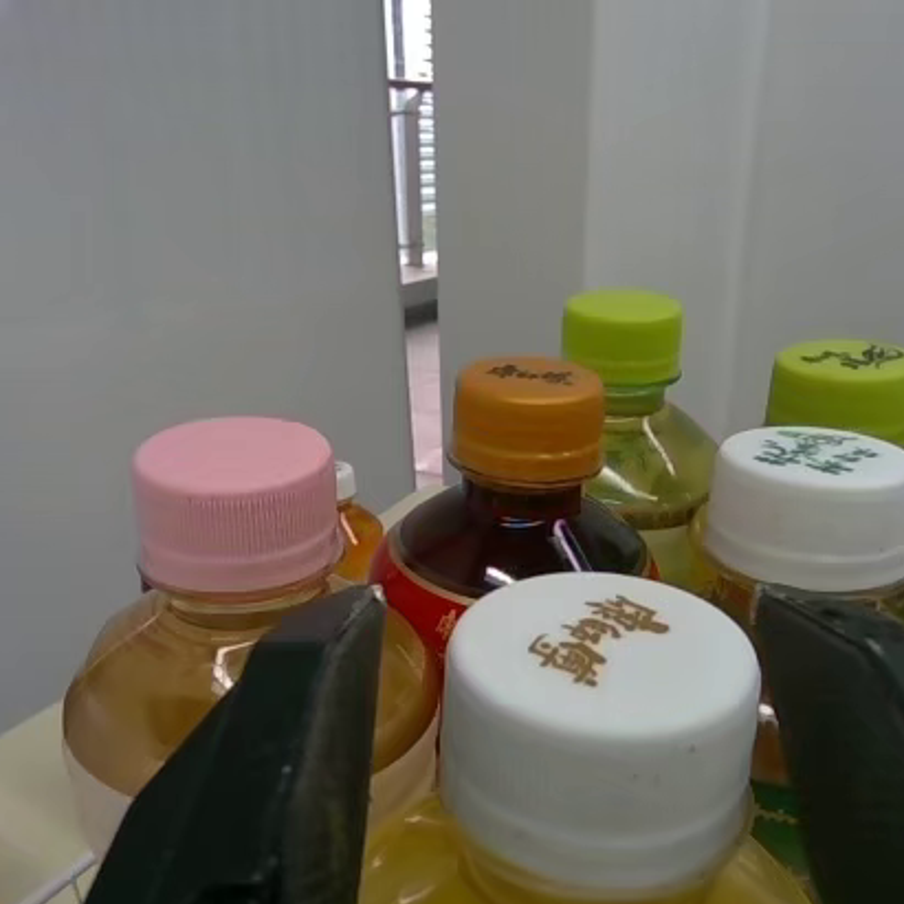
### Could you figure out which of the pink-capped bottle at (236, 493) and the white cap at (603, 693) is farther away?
the pink-capped bottle

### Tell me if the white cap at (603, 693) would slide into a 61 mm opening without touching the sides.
yep

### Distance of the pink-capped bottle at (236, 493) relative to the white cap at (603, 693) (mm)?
96 mm

